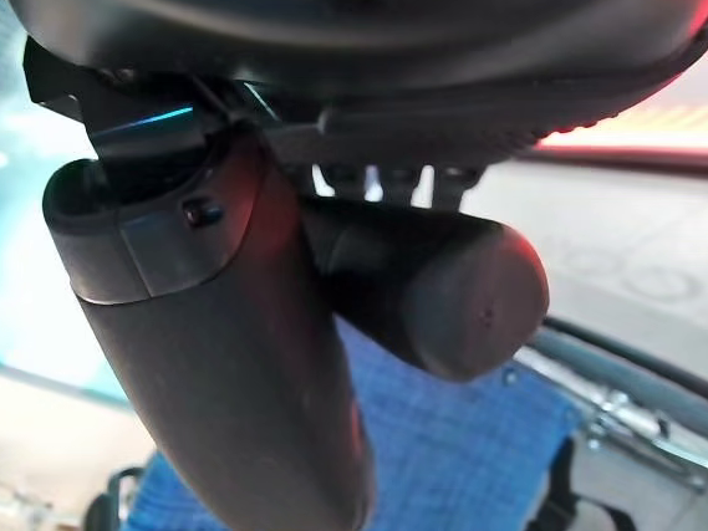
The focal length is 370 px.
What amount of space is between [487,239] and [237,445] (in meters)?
0.06

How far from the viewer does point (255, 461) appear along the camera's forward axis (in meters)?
0.06

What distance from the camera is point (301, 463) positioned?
2.51 inches

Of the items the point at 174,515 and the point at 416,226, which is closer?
the point at 416,226

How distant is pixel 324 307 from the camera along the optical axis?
0.07m

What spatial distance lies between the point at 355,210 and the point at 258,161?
0.102 ft

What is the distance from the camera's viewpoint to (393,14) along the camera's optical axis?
1.75 inches

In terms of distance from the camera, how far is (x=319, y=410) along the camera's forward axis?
64 millimetres

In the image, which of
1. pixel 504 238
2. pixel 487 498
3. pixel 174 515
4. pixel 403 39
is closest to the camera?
pixel 403 39

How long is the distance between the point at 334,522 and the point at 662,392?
0.31 metres

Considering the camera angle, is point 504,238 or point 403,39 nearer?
point 403,39

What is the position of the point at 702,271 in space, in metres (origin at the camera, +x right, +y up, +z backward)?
(0.539, -0.010, -0.583)

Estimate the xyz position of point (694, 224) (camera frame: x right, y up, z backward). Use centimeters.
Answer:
(55.9, 6.7, -62.2)

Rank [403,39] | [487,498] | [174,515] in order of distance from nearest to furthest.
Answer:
[403,39] < [174,515] < [487,498]

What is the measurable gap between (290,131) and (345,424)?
0.06m

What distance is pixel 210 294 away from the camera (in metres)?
0.05

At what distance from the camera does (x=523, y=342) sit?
72mm

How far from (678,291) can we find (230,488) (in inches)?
29.59

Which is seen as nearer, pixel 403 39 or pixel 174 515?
pixel 403 39

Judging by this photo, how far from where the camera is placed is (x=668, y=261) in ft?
2.06

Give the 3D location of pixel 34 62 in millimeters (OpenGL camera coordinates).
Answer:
(-47, 30, -55)

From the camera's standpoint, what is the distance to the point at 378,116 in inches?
2.39
